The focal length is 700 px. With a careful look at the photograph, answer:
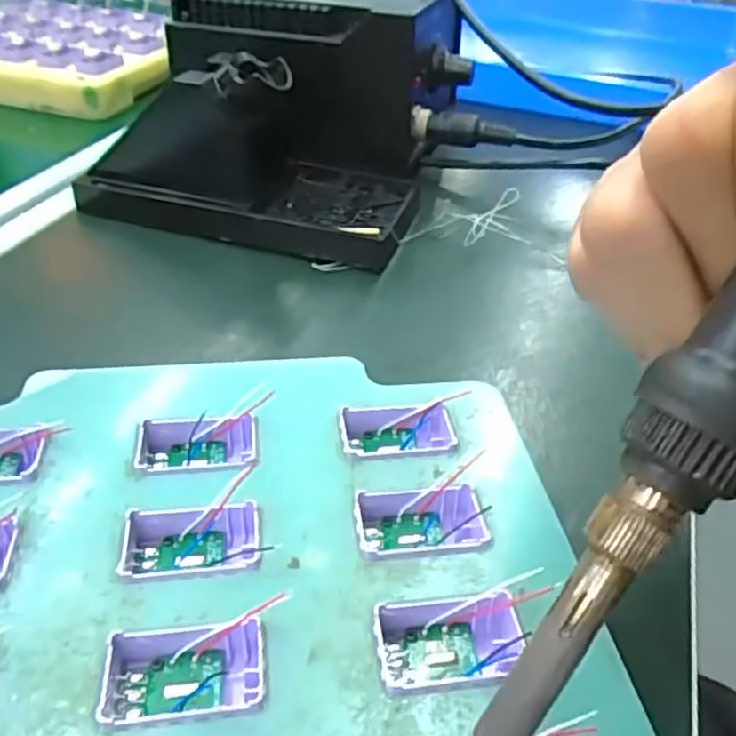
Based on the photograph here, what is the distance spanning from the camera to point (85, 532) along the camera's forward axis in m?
0.164

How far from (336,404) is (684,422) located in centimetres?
11.5

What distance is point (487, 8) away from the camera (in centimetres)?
66.6

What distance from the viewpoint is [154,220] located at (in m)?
0.339

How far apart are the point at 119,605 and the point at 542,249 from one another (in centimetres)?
25.8

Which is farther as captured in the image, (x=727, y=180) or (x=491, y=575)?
(x=491, y=575)

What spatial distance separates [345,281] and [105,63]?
0.980ft

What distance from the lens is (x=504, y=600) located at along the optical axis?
0.155m

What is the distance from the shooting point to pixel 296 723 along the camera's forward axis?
0.133 meters

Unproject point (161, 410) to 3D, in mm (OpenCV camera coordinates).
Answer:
(-58, 12, 197)

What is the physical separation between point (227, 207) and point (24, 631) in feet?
0.735

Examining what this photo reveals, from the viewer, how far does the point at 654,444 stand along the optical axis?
10.8 centimetres

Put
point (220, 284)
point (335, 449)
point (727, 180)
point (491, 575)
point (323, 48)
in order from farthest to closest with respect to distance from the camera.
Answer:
point (323, 48) → point (220, 284) → point (335, 449) → point (491, 575) → point (727, 180)

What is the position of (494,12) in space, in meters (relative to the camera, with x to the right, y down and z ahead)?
(0.121, -0.340, 0.666)

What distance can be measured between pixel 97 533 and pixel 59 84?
16.27 inches

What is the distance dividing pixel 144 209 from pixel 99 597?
23.0 centimetres

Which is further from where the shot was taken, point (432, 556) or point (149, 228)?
point (149, 228)

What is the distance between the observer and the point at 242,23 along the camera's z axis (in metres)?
0.362

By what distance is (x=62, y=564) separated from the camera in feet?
0.516

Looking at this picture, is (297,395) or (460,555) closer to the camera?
(460,555)

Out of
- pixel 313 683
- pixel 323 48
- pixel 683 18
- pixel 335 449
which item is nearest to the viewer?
pixel 313 683

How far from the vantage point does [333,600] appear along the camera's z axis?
0.506 ft

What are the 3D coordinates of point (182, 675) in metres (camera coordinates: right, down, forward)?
(-0.039, 0.065, 0.147)
